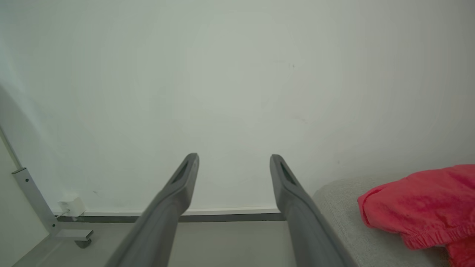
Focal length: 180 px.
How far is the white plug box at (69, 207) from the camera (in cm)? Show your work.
Actual size ~ 9.4 cm
Edges: (62, 210), (83, 204)
Size in the image = sqrt((83 - 62)**2 + (210 - 204)**2) = 22 px
Distance from the camera = focal length * actual size / size in the image = 180 * 9.4 / 22 = 76.9 cm
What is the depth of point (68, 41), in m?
0.585
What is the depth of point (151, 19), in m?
0.537
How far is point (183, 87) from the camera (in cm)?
60.3
